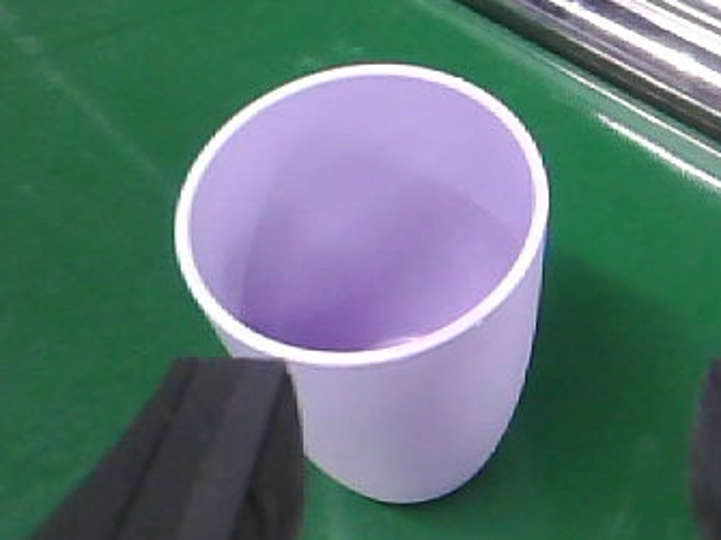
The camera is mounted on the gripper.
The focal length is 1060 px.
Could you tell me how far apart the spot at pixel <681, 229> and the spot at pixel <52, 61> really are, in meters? Roughly 0.237 m.
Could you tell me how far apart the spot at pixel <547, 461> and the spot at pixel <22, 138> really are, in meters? Roughly 0.213 m.
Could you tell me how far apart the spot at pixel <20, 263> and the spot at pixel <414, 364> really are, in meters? Roughly 0.191 m.
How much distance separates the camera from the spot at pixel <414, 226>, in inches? Roughly 11.0 in.
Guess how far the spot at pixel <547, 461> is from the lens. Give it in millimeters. Roughly 307 mm.
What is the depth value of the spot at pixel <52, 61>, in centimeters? Roughly 40.4 cm.
